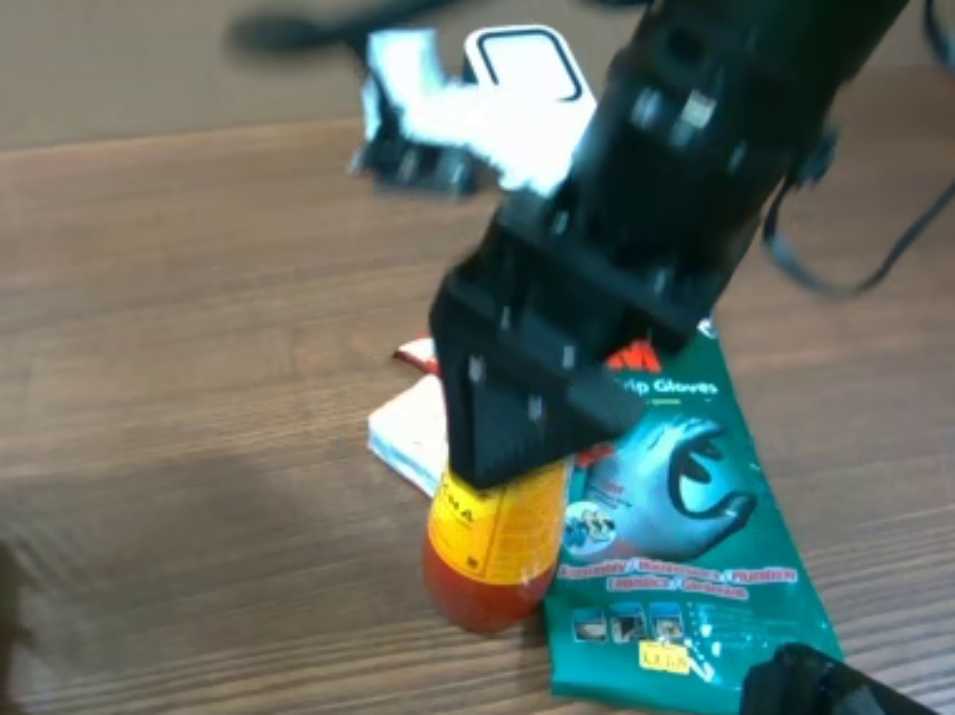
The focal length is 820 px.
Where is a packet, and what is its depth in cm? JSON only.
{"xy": [683, 595], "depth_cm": 37.8}
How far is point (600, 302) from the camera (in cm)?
22.7
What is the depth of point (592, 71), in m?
0.778
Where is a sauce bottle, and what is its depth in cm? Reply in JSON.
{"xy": [492, 525], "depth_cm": 32.8}
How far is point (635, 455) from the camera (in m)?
0.443
